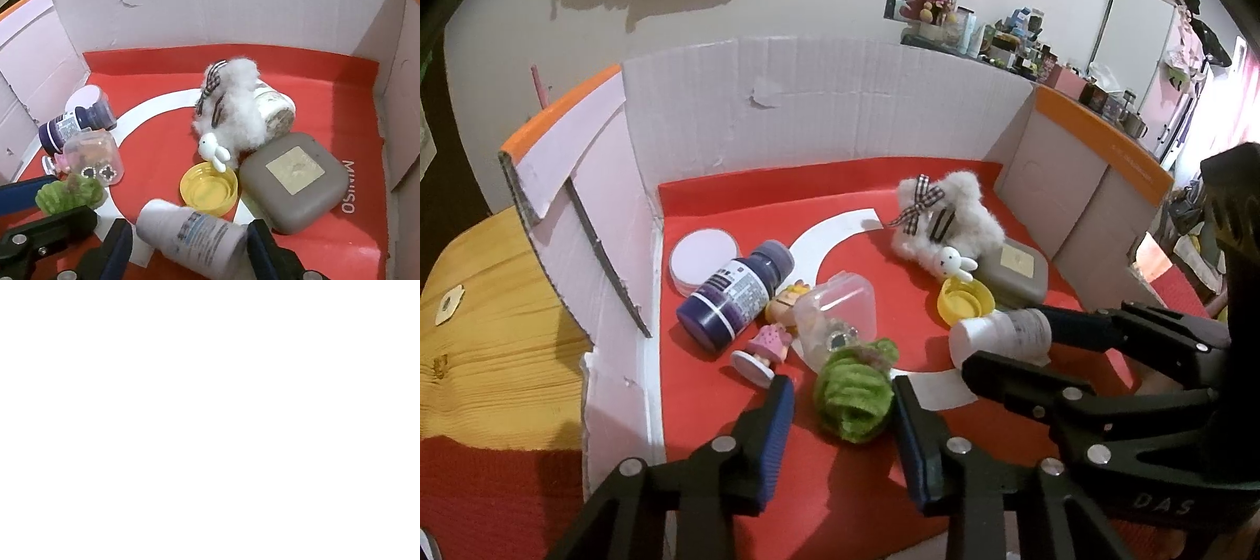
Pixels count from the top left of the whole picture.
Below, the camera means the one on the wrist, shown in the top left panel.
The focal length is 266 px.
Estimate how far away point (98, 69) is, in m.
0.24
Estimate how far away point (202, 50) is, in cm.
19.3
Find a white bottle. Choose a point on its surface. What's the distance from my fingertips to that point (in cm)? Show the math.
Where the fingertips would meet: pixel (190, 230), depth ≈ 12.9 cm
White bottle: pixel (196, 238), depth ≈ 9.9 cm
Ahead = object depth - fingertip depth = 9.9 - 12.9 = -3.0 cm
Right of the fingertips ≈ 0.2 cm
Down from the fingertips ≈ -0.5 cm
Total distance = √(ahead² + right² + down²) = √((-3.0)² + 0.2² + (-0.5)²) = 3.0 cm
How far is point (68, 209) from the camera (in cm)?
13.3
